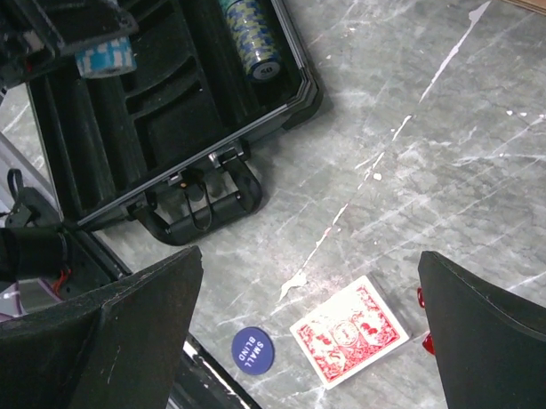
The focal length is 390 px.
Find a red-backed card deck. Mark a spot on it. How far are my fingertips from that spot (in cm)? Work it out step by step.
Where the fingertips would meet: pixel (308, 257), depth ≈ 14.9 cm
Red-backed card deck: pixel (349, 332), depth ≈ 34.0 cm
Forward = object depth - fingertip depth = 34.0 - 14.9 = 19.1 cm
Right of the fingertips ≈ 2.8 cm
Down from the fingertips ≈ 9.1 cm
Distance = √(forward² + right² + down²) = √(19.1² + 2.8² + 9.1²) = 21.3 cm
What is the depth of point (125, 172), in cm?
43.8
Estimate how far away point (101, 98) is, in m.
0.454
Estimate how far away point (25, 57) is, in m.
0.226
